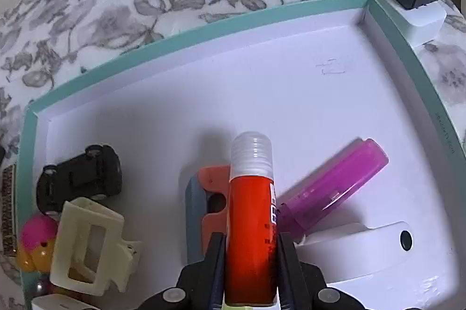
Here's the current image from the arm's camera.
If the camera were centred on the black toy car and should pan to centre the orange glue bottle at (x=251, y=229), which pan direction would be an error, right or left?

Left

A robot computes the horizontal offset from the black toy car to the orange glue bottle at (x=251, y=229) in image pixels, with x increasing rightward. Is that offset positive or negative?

Positive

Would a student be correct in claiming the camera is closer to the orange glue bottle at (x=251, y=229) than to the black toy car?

Yes

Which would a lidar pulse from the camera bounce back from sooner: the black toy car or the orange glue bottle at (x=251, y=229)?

The orange glue bottle

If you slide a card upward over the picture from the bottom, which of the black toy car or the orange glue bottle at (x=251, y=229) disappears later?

The black toy car

